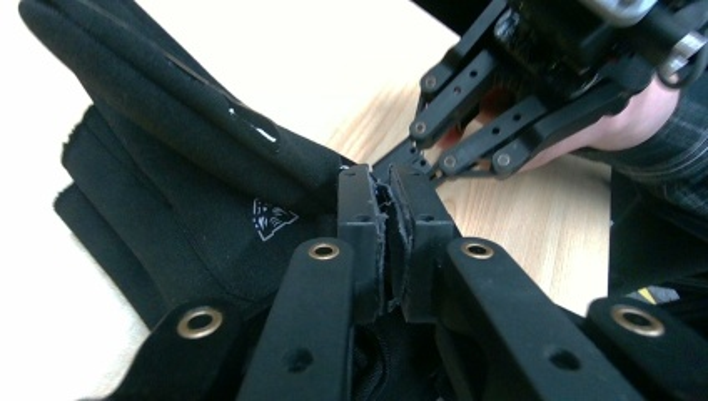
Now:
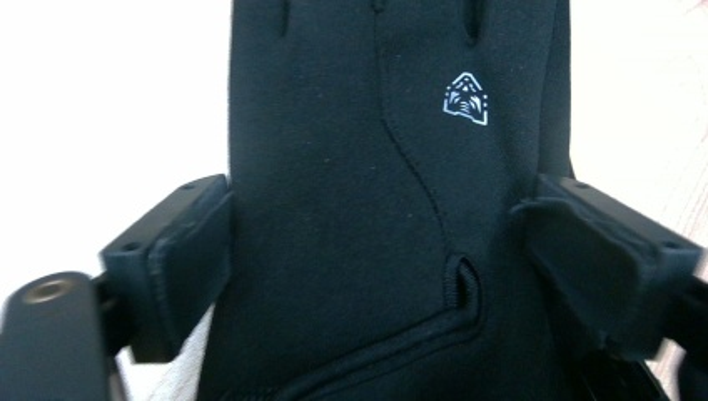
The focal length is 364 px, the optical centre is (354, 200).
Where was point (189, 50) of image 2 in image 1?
[14, 233]
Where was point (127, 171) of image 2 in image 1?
out of view
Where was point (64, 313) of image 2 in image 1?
on the gripper
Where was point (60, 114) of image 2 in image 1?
out of view
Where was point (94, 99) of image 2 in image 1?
out of view
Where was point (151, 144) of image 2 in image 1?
out of view
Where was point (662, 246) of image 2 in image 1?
on the gripper
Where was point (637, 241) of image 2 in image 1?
on the gripper
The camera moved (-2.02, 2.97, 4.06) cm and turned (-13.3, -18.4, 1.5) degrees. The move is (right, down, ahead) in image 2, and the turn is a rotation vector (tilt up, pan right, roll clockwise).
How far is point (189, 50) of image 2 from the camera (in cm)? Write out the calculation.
Same point in image 1: (14, 233)
Lens distortion: small
With the camera's turn undone = (14, 233) rotated by (13.3, 18.4, -1.5) degrees = (186, 155)
Disparity in y = 155 − 50 = 105 px
Pixels from centre = 155 − 200 = -45 px
Depth = (focal length × move down − pixels from centre × move ahead) / disparity = (364 × 2.97 − (-45) × 4.06) / 105 = (1081.08 − (-182.7)) / 105 = 1263.78 / 105 = 12.0 cm
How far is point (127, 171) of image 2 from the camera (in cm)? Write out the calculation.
Same point in image 1: out of view, so can't triangulate
Depth by eye ≈ 10.5 cm
